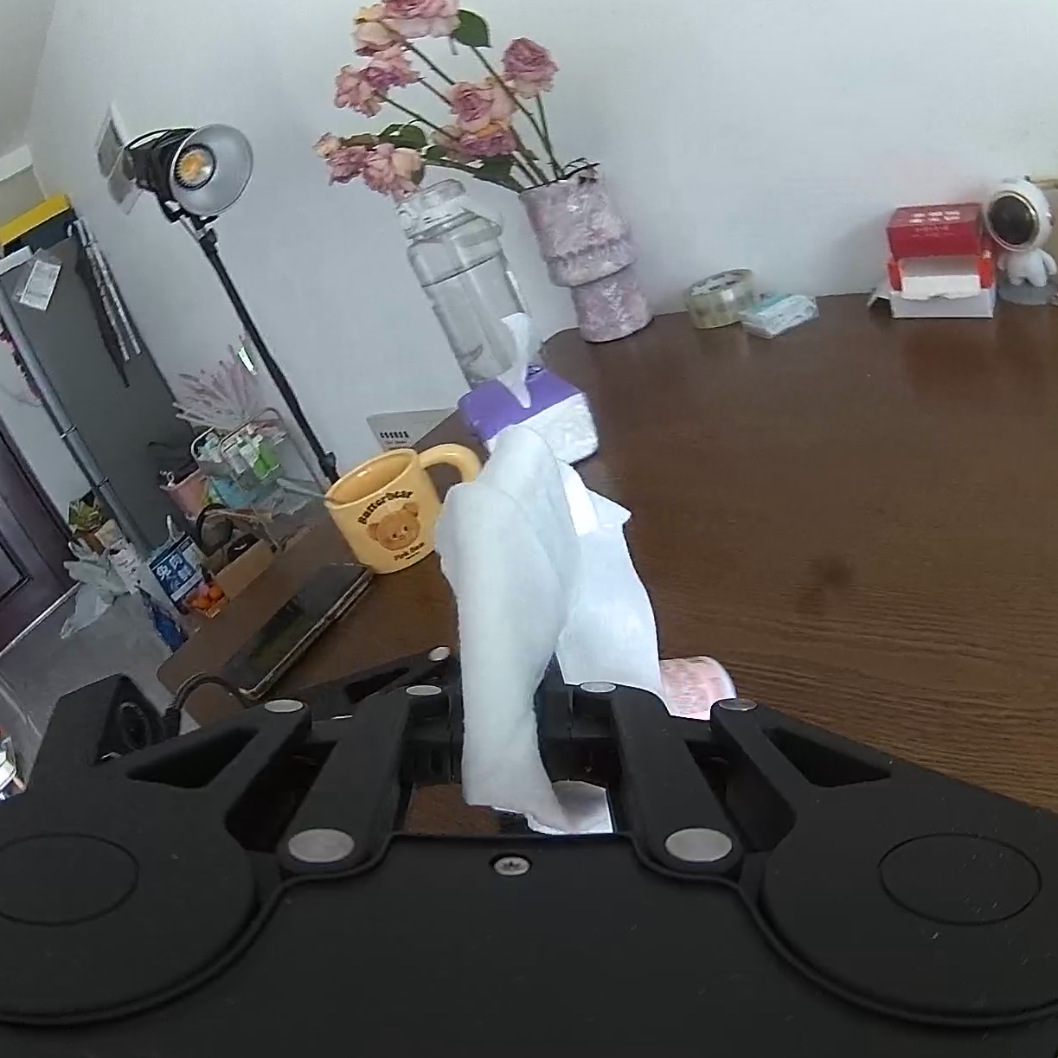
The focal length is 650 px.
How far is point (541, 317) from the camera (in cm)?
100.9
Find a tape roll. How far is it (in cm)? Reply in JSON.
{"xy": [716, 298], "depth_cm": 73.0}
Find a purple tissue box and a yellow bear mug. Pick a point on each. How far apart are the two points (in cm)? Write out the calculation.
Purple tissue box: pixel (558, 415), depth ≈ 56.0 cm
Yellow bear mug: pixel (385, 505), depth ≈ 52.9 cm
Gap across the image ≈ 16.6 cm
Depth gap = 56.0 - 52.9 = 3.1 cm
Distance = sqrt(gap across the image^2 + depth gap^2) = sqrt(16.6^2 + 3.1^2) = 16.9 cm
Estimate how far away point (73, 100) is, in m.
1.652
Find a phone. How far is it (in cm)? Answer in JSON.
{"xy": [259, 665], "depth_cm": 49.3}
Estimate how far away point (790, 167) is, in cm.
64.2
